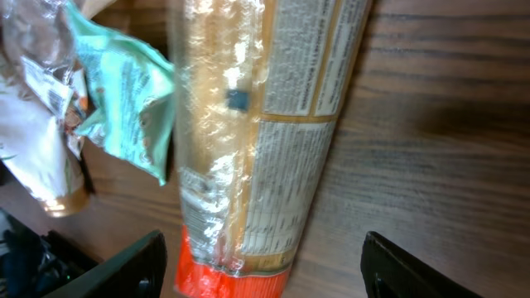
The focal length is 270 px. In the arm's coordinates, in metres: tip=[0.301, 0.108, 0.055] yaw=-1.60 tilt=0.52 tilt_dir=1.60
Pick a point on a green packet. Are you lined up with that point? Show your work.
Green packet: at (127, 127)
Going straight down, the gripper lands at: (308, 186)
Offset right in the image ≈ -0.127 m
Offset up in the image ≈ 0.005 m
Image right, in the arm's axes = (cos(yaw), sin(yaw)) = (cos(-1.60), sin(-1.60)) = (-0.029, -1.000)
Image up, in the arm's axes = (-sin(yaw), cos(yaw)) = (1.000, -0.029)
Move = offset right · image right + offset up · image up = -0.127 · (-0.029, -1.000) + 0.005 · (1.000, -0.029) = (0.009, 0.127) m
Target = tip + move = (0.301, 0.108) + (0.009, 0.127) = (0.310, 0.235) m
Distance to move = √(0.009² + 0.127²) = 0.127 m
Lined up (within 0.02 m)? 0.127 ≥ 0.02, so no
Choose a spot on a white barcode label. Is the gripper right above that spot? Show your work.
White barcode label: at (54, 92)
Going straight down, the gripper lands at: (308, 186)
Offset right in the image ≈ -0.224 m
Offset up in the image ≈ 0.015 m
Image right, in the arm's axes = (cos(yaw), sin(yaw)) = (cos(-1.60), sin(-1.60)) = (-0.029, -1.000)
Image up, in the arm's axes = (-sin(yaw), cos(yaw)) = (1.000, -0.029)
Move = offset right · image right + offset up · image up = -0.224 · (-0.029, -1.000) + 0.015 · (1.000, -0.029) = (0.021, 0.224) m
Target = tip + move = (0.301, 0.108) + (0.021, 0.224) = (0.322, 0.332) m
Distance to move = √(0.021² + 0.224²) = 0.225 m
Lined up (within 0.02 m)? 0.225 ≥ 0.02, so no
